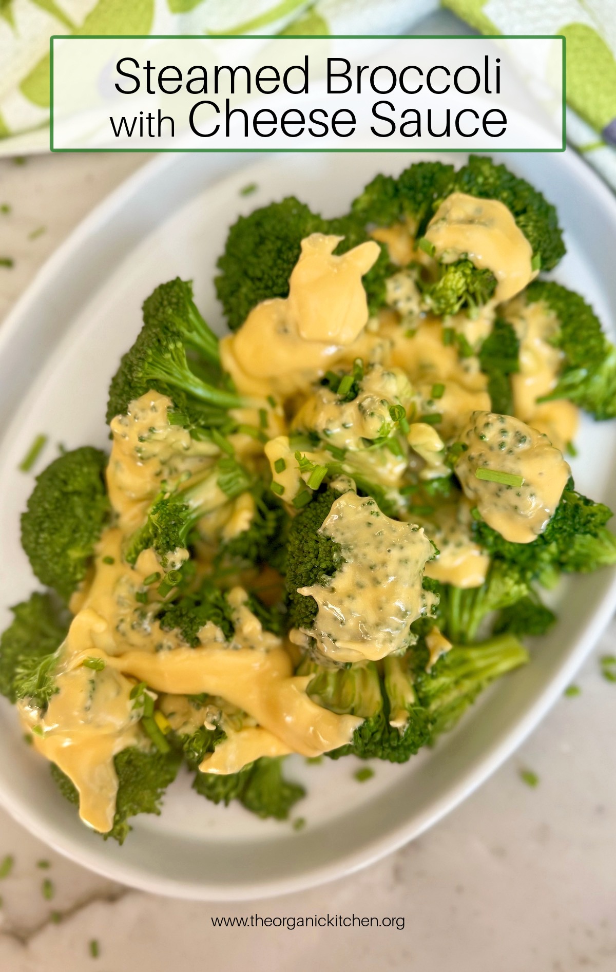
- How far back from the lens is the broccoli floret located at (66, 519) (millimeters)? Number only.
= 273
